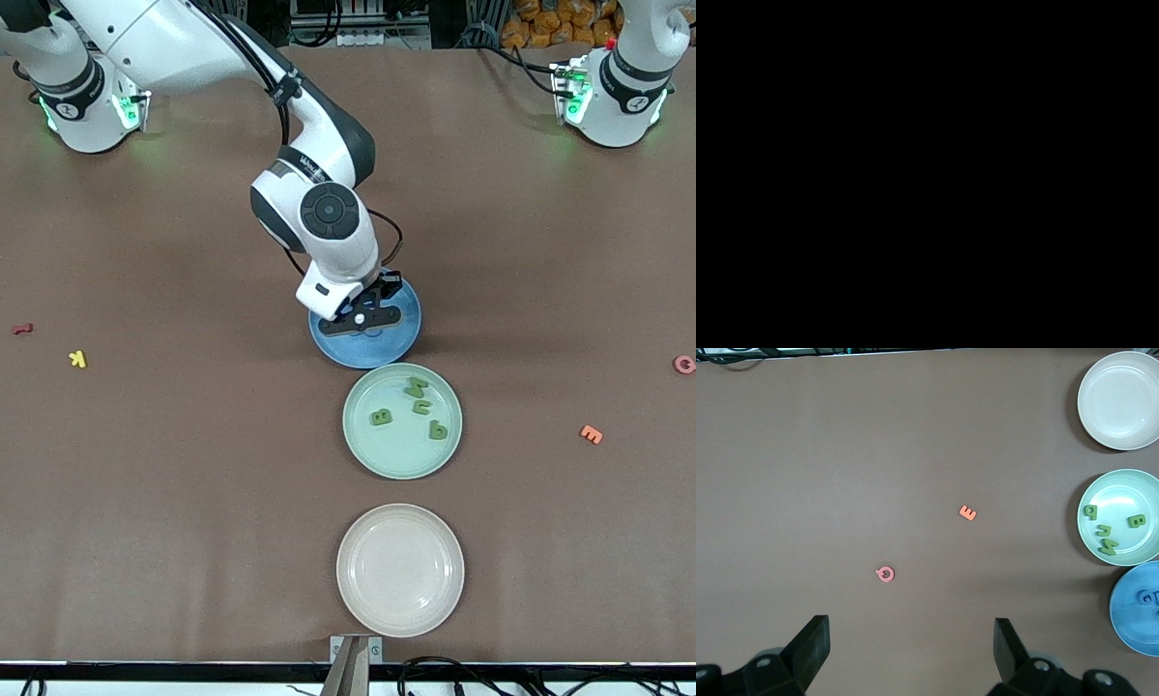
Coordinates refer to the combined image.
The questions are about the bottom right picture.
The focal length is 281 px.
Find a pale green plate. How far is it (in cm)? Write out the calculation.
Location: (1123, 495)
Edges: (1117, 470), (1117, 566)
Span in the image = 566 - 470 = 96 px
Actual span ≈ 19.5 cm
Distance = focal length * actual span / span in the image = 281 * 19.5 / 96 = 57.1 cm
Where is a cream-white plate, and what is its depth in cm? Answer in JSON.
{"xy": [1119, 398], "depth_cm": 58.2}
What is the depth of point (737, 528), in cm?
61.0
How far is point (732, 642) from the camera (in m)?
0.61
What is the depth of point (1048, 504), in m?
0.59
